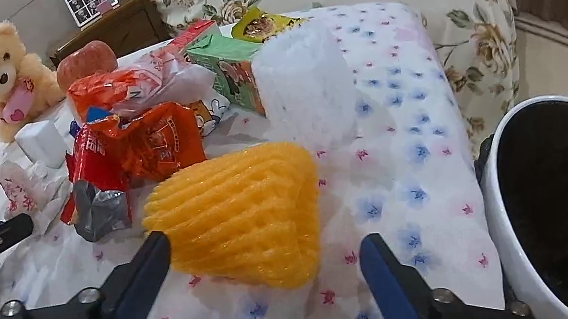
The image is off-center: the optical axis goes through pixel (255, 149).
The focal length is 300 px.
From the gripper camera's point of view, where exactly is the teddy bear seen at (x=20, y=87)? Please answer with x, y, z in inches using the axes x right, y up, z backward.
(-16.4, 4.6, -14.6)
